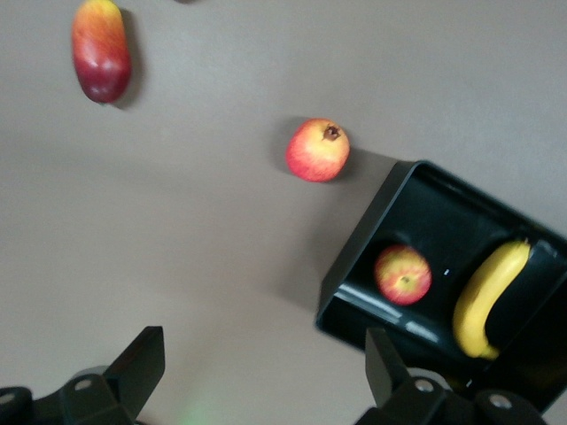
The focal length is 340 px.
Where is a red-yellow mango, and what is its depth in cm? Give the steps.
Pixel: (100, 49)
Endpoints: (72, 53), (128, 49)
Size in the image = √((128 − 72)² + (53 − 49)²) = 56 px
True size ≈ 6.4 cm
Distance from the camera = focal length × true size / size in the image = 340 × 6.4 / 56 = 38.9 cm
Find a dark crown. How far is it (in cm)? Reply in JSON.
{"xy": [332, 133], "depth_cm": 39.4}
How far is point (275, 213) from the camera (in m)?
0.500
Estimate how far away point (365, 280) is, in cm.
51.8
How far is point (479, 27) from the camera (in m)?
0.417
